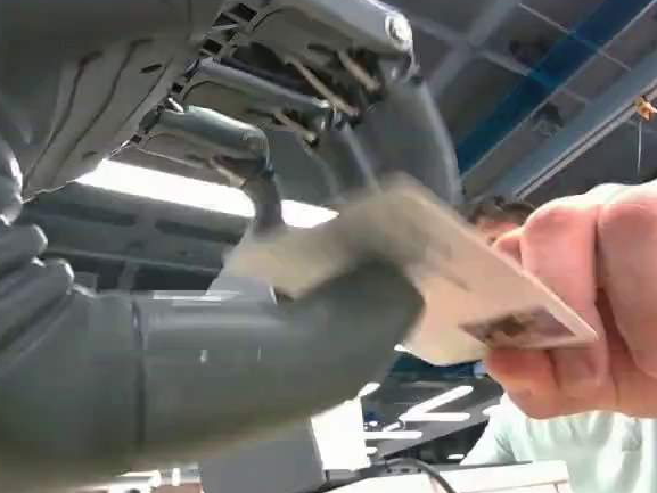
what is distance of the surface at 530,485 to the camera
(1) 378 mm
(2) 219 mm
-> 1
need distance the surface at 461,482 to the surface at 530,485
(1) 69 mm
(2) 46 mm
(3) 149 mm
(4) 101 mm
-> 1
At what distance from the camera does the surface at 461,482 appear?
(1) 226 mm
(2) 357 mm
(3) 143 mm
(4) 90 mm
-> 2
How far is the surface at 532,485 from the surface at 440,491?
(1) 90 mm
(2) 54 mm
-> 1
